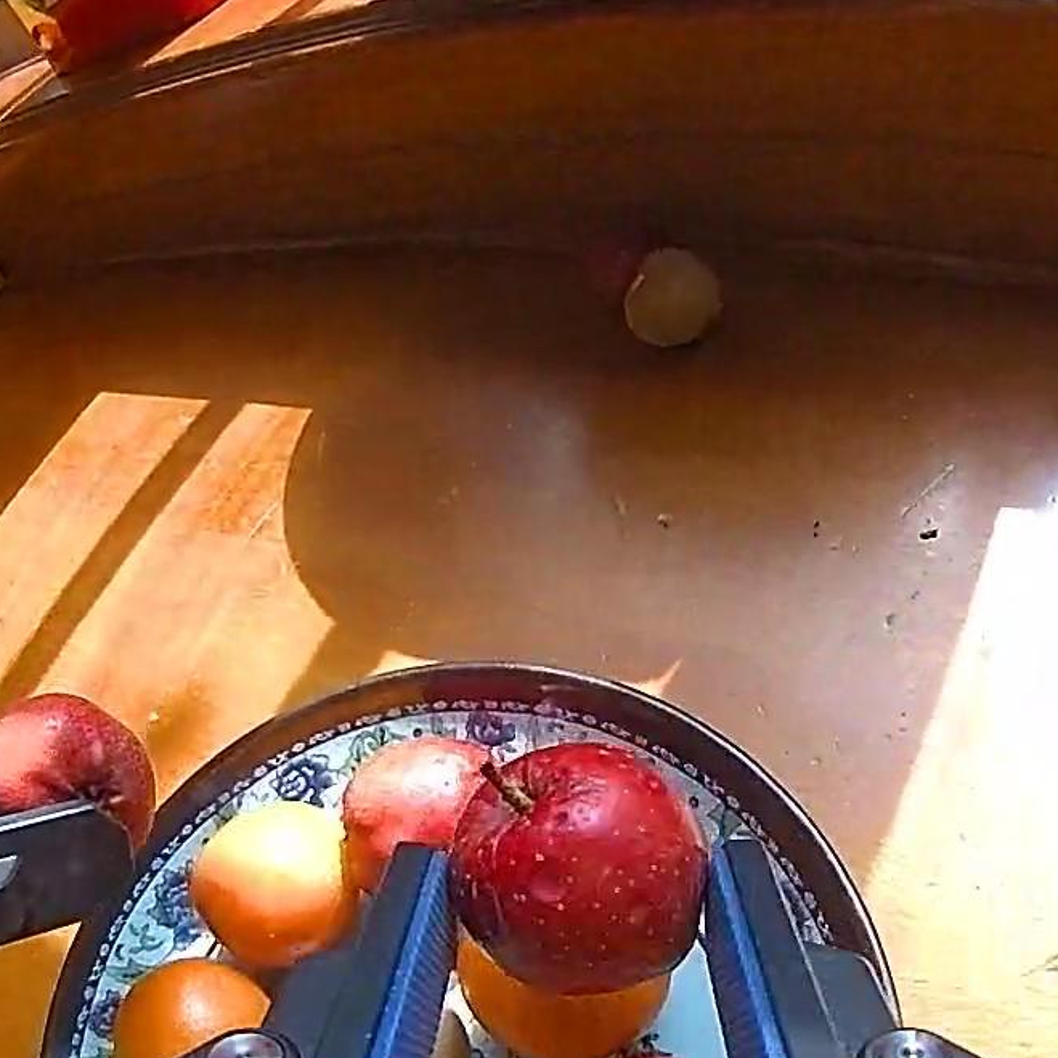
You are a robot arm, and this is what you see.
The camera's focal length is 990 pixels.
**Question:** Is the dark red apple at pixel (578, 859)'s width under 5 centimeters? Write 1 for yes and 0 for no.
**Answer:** 1

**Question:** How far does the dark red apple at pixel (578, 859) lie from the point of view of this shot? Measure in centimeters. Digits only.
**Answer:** 10.8

